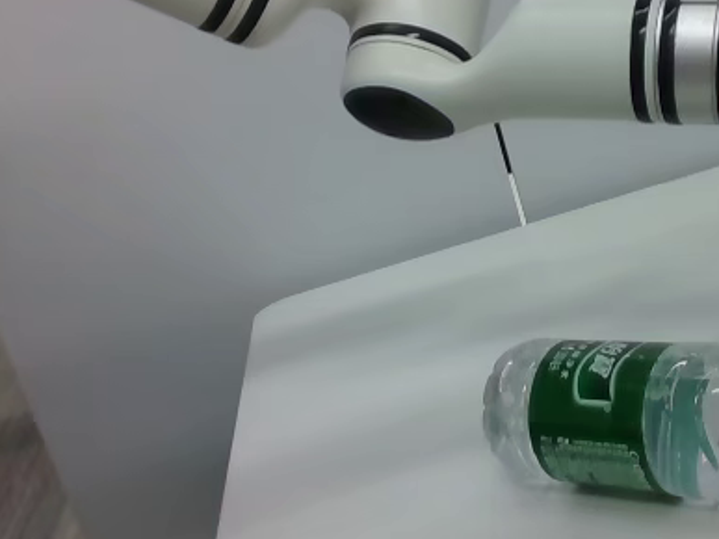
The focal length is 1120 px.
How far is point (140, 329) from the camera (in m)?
0.851
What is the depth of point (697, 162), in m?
0.888
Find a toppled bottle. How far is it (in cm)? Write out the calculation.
Location: (705, 422)
Edge pixels: (706, 506), (714, 344)
Apparent size = sqrt((714 - 706)^2 + (506 - 344)^2) = 162 px
Real size ≈ 6.1 cm
Depth = focal length * real size / apparent size = 1120 * 6.1 / 162 = 42.2 cm
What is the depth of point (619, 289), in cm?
68.3
